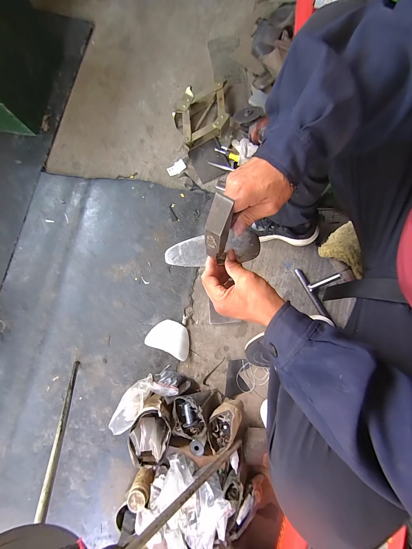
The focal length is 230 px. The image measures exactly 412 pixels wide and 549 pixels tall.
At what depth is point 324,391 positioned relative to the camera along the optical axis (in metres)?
0.248

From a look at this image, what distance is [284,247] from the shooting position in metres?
0.705

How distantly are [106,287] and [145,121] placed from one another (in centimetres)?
59.7

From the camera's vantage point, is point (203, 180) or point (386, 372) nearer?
point (386, 372)

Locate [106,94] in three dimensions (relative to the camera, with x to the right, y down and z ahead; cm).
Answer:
(-36.0, -65.3, 81.8)

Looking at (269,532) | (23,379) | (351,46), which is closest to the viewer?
(351,46)

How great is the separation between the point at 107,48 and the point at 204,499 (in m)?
1.390

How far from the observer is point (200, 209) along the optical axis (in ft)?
2.471

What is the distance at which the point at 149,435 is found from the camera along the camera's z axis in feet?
1.809

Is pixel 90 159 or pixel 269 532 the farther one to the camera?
pixel 90 159

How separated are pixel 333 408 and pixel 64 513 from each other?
791 mm

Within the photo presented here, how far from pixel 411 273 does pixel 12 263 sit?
981 mm

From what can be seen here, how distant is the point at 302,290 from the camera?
0.682 metres

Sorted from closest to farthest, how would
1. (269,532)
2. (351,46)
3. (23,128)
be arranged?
(351,46)
(269,532)
(23,128)

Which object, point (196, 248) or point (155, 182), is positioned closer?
point (196, 248)

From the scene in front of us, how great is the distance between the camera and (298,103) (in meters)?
0.264

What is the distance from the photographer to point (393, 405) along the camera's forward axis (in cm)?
22.7

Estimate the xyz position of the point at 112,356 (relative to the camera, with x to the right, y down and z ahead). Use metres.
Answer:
(-0.278, 0.244, 0.683)

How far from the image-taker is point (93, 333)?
69.5 cm

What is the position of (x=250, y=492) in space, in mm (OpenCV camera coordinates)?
(101, 496, 524)

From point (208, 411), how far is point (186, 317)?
254mm

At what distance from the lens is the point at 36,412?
65.9 centimetres

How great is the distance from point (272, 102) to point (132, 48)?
0.820 metres
